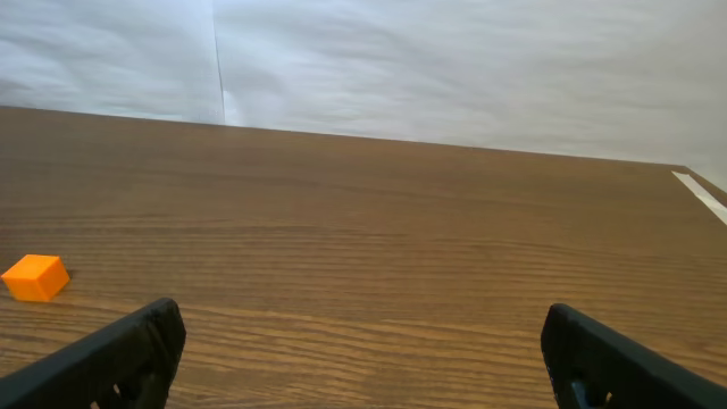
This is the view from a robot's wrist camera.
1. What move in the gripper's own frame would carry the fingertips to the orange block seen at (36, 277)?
25.5 cm to the left / 10.9 cm down / 14.8 cm forward.
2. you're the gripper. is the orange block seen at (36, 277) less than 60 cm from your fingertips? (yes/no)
Yes.
